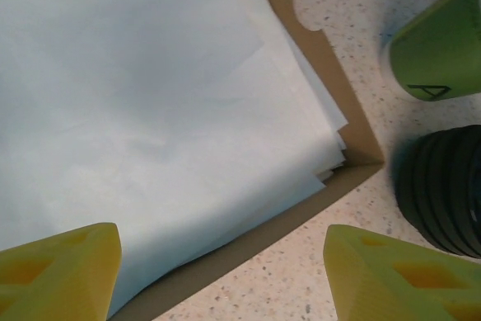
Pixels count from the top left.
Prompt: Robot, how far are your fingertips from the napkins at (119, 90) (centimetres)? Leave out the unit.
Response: 12.8

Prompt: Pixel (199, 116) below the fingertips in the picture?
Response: no

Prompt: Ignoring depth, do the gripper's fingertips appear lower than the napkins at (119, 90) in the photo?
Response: yes

